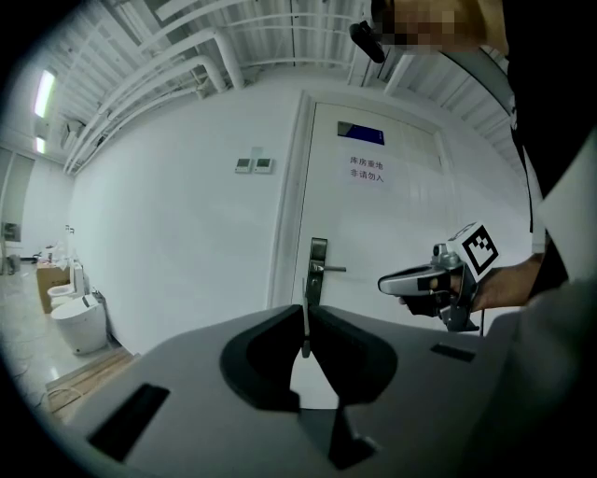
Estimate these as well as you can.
The range from the camera to the door lock near (317, 273) is 62.7 centimetres.
The vector from pixel (225, 198) to the door lock near (317, 273) has a length of 59.9 centimetres.
The camera is separated from the sign near (368, 169) by 66.6 centimetres.
